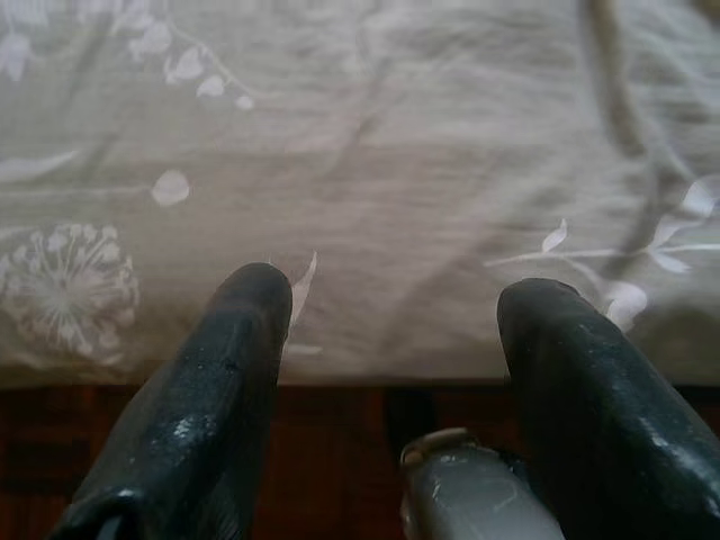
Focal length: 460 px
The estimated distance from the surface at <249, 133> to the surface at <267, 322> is twenty-one centimetres.
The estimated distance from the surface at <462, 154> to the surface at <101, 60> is twenty-two centimetres.
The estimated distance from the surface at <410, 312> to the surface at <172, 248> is fourteen centimetres.
